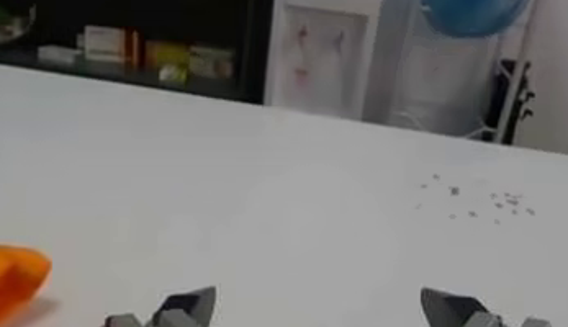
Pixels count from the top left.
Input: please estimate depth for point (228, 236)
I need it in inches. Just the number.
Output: 15.9
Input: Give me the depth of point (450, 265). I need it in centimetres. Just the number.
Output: 40.4
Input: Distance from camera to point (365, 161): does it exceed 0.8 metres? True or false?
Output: false
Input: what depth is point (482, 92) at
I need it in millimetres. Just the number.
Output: 1902
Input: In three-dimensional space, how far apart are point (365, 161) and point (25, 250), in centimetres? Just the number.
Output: 34.3
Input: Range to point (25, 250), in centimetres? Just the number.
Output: 31.1
